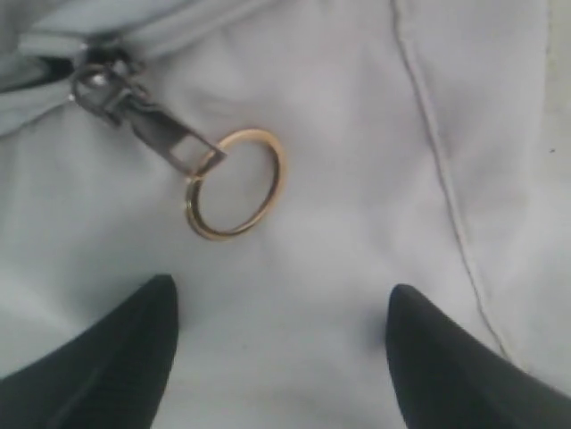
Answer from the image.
the zipper slider @ x=105, y=88 from gripper fingertips - 7 cm
